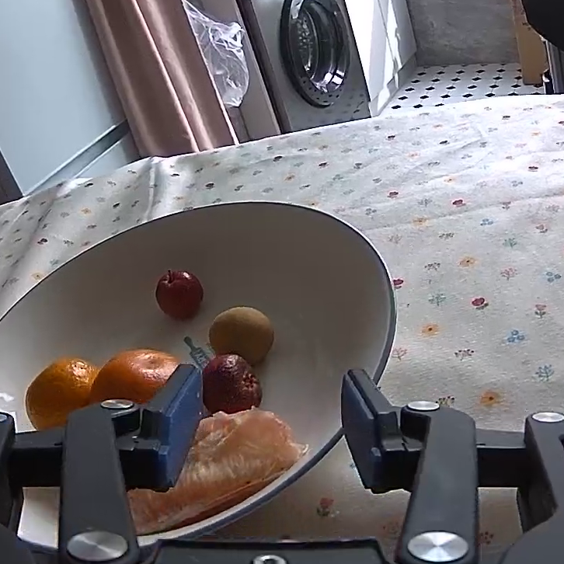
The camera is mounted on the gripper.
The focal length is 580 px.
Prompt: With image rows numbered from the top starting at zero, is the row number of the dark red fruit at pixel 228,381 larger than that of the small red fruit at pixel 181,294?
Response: yes

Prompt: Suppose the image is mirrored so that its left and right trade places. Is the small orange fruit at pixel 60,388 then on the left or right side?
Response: right

